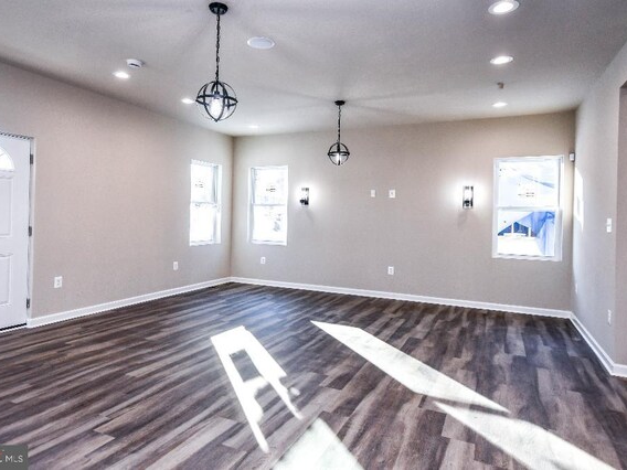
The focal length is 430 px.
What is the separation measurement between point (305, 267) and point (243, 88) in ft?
11.6

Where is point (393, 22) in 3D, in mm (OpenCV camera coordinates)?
(619, -1648, 3348)

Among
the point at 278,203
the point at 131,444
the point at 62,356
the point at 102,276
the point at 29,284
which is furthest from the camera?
the point at 278,203

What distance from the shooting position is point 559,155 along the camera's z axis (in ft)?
19.5

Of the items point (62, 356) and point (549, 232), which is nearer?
point (62, 356)

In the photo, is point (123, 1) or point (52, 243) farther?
point (52, 243)

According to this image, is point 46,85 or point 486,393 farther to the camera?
point 46,85

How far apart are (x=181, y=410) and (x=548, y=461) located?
85.1 inches

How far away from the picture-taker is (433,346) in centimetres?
436

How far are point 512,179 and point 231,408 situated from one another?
525 cm

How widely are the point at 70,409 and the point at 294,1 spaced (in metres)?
3.13

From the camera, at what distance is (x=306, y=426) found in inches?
103

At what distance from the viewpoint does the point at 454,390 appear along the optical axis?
3.25 m

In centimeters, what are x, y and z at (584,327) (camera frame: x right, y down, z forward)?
(305, 104, 491)

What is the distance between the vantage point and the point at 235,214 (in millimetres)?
8197

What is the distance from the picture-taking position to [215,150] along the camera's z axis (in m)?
7.68

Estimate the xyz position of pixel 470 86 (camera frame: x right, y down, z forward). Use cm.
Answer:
(177, -167, 488)

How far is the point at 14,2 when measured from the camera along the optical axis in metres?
3.11

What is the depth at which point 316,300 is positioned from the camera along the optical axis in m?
6.63

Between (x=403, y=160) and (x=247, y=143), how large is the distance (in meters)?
2.97

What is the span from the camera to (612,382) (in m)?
3.52

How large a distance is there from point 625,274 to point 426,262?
3156 millimetres

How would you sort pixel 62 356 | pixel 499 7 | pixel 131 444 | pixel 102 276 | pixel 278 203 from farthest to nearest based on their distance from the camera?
pixel 278 203 > pixel 102 276 > pixel 62 356 > pixel 499 7 > pixel 131 444
